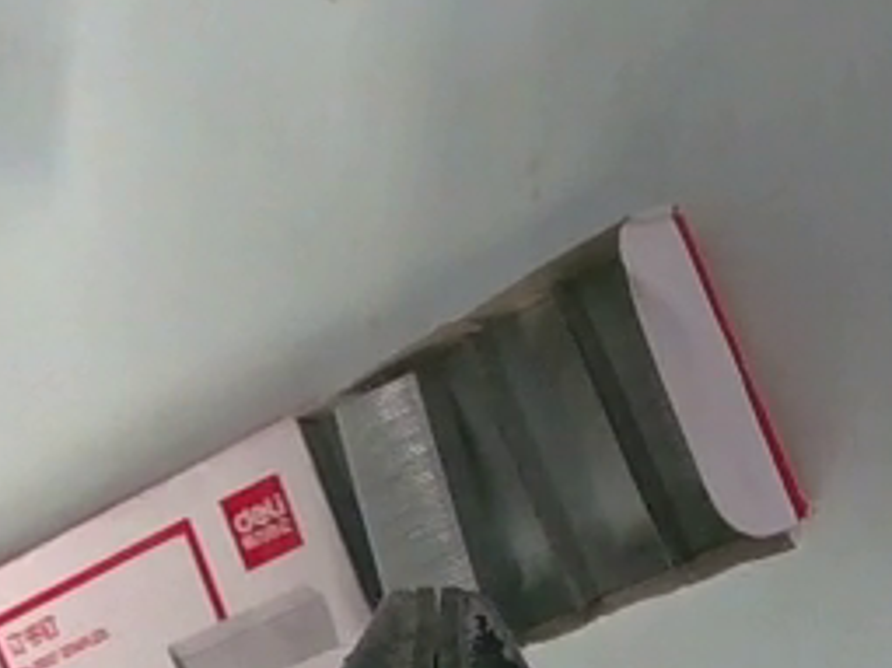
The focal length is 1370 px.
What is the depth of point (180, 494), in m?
0.18
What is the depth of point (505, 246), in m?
0.17
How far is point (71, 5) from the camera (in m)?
0.19
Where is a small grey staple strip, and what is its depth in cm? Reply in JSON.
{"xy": [407, 505], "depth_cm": 17.0}
